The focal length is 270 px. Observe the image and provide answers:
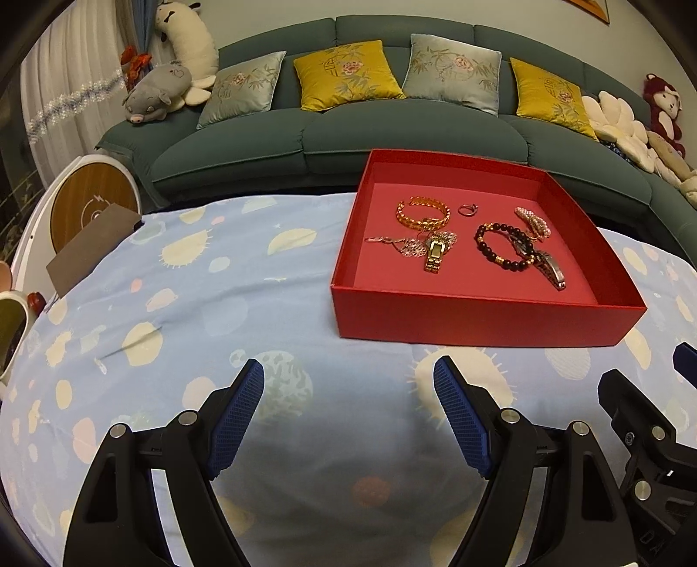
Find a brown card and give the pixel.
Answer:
[93,248]

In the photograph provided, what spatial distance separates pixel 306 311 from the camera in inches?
7.65

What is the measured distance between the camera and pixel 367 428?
13.6 centimetres

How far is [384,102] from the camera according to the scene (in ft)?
2.636

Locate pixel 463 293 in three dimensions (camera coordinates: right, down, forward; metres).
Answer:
(0.088, 0.000, 0.197)

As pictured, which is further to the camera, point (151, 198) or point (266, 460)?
point (151, 198)

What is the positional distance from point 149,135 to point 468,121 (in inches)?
48.99

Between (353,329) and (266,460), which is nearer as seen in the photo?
(266,460)

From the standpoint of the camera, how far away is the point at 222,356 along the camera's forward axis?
17.3 centimetres

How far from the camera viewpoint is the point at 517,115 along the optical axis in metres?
0.781

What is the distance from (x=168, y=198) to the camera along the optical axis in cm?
91.2

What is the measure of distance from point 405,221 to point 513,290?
0.400 feet

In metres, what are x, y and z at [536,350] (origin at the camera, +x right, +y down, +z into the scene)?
(0.131, 0.040, 0.154)

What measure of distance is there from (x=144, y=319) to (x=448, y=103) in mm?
1127

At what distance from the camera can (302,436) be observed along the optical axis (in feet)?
0.442

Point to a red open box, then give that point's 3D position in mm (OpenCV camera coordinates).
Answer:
(479, 316), at (73, 13, 140)

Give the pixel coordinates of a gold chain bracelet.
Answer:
(421,213)

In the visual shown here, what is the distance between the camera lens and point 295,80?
93.3cm

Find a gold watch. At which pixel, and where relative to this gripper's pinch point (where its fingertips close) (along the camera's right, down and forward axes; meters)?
[434, 254], offset (0.069, -0.066, 0.082)

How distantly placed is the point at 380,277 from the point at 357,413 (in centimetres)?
10.9

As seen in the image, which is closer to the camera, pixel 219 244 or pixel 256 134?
pixel 219 244

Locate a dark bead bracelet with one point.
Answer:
[496,248]

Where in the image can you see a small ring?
[466, 210]
